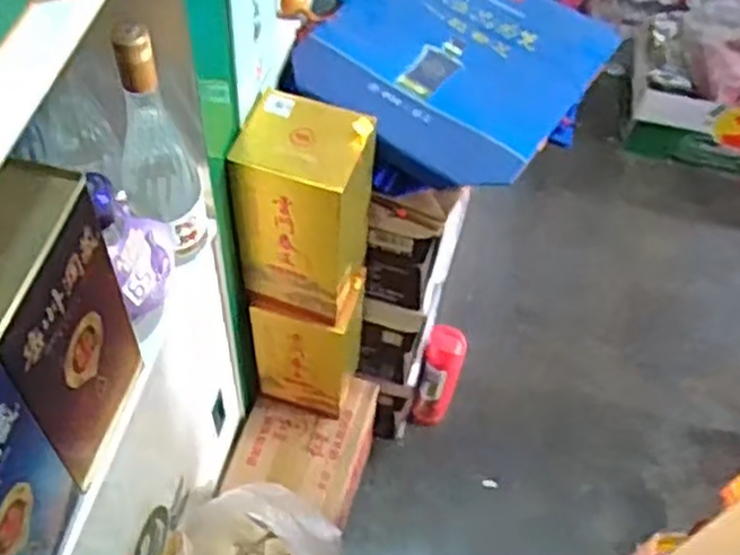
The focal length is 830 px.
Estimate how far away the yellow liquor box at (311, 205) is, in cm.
99.7
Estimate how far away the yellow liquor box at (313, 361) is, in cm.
124.5
